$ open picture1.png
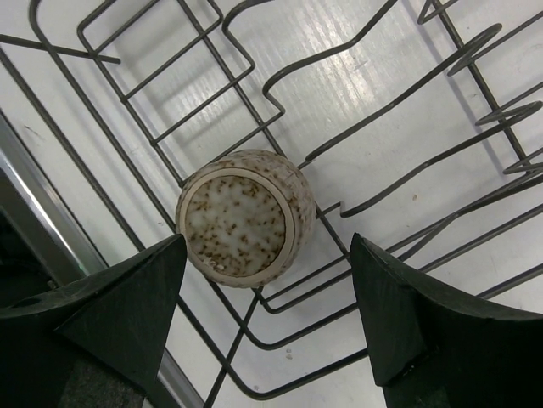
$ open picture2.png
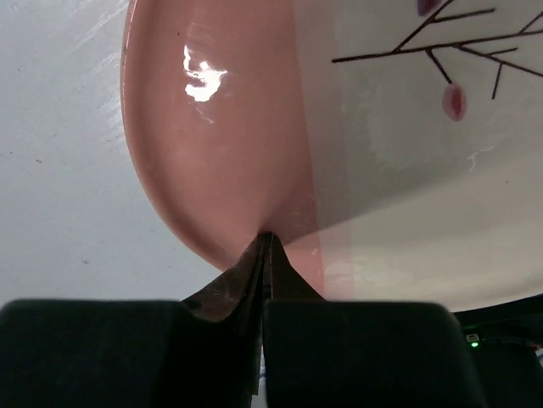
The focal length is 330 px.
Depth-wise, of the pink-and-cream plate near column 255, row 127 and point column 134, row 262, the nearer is the pink-and-cream plate near column 255, row 127.
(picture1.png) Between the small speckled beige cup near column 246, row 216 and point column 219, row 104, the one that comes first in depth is the small speckled beige cup near column 246, row 216.
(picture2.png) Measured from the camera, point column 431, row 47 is 8.8 centimeters away.
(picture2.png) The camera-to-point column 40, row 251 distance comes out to 16.4 centimeters.
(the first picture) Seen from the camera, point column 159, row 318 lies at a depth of 11.8 centimeters.
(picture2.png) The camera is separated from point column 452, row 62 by 9.1 centimeters.
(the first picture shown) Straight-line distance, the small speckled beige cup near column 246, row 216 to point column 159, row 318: 5.9 centimeters.
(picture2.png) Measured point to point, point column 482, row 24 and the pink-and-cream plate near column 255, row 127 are 6.7 centimeters apart.
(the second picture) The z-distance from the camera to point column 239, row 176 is 12.0 centimeters.
